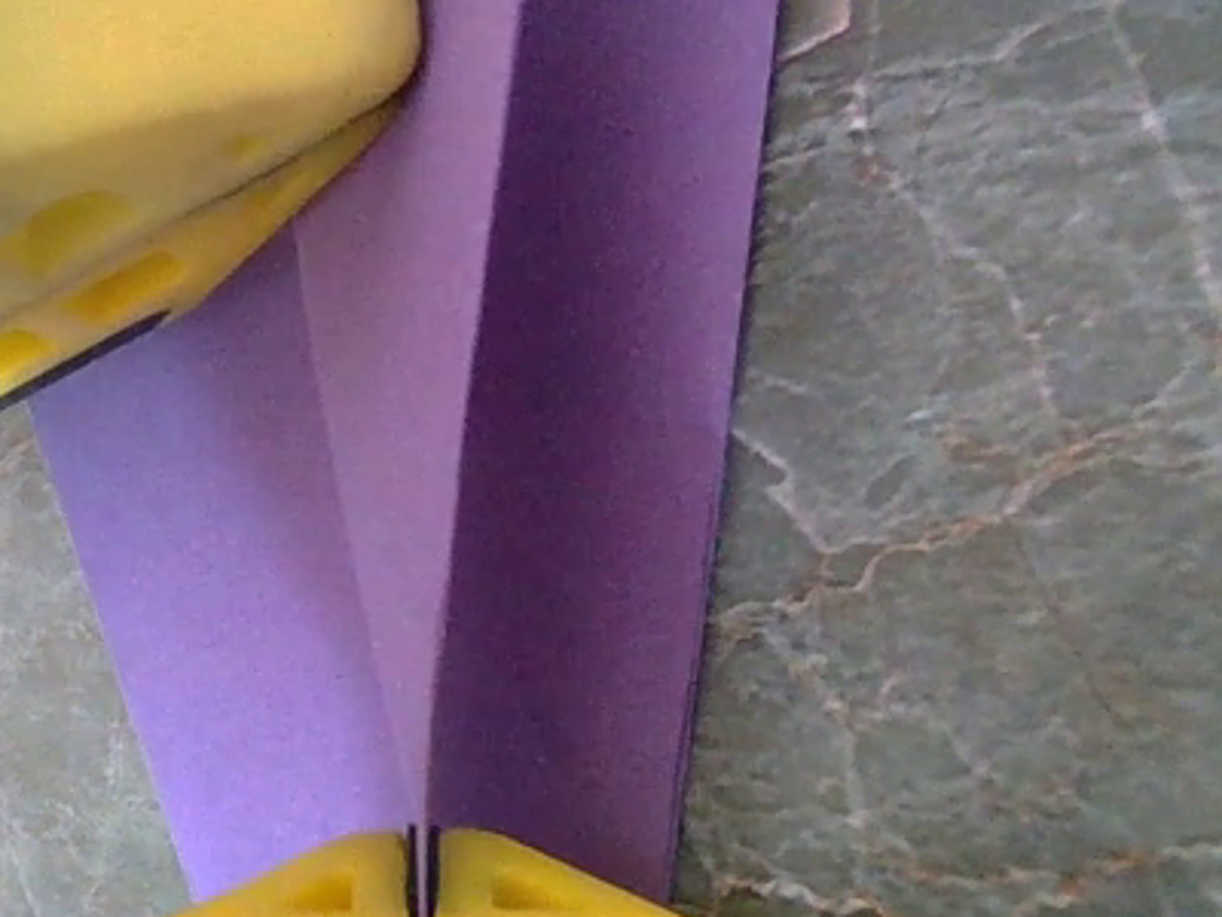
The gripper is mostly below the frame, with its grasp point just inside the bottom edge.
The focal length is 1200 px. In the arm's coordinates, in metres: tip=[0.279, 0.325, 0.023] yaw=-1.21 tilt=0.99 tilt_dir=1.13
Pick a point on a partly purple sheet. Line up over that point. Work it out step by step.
Partly purple sheet: at (398, 576)
Spot straight below the gripper: (509, 883)
Gap right in the picture ≈ -0.004 m
Gap up in the picture ≈ 0.025 m
Picture right, in the arm's axes = (cos(yaw), sin(yaw)) = (cos(-1.21), sin(-1.21)) = (0.353, -0.936)
Picture up, in the arm's axes = (-sin(yaw), cos(yaw)) = (0.936, 0.353)
Move = gap right × picture right + gap up × picture up = -0.004 × (0.353, -0.936) + 0.025 × (0.936, 0.353) = (0.022, 0.013) m
Target = tip + move = (0.279, 0.325) + (0.022, 0.013) = (0.301, 0.338) m
Length of the move = √(0.022² + 0.013²) = 0.026 m
Lined up to begin with (within 0.02 m)? 0.026 ≥ 0.02, so no
